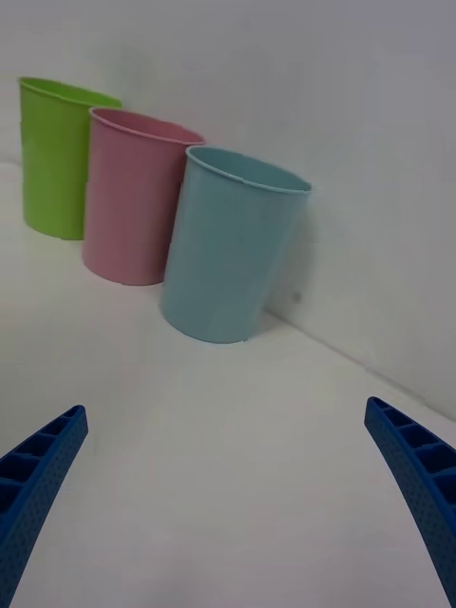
How far is the lime green bin at pixel (x=54, y=161) away from point (x=441, y=80)? In cm, please. No need to be exact.
Answer:
53 cm
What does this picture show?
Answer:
Three tapered containers in green, pink and light blue stand in a row on a white surface by a white wall, with two blue gripper fingers at the lower edges.
What distance separates the light blue bin at pixel (x=234, y=252) from the pink bin at pixel (x=132, y=199)? In cm, please. No need to be exact.
Answer:
17 cm
Is it the pink bin at pixel (x=132, y=199) or point (x=258, y=575) that's closer to the camera?
Answer:
point (x=258, y=575)
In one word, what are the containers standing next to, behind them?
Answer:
Wall
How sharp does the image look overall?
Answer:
Slightly soft and blurry
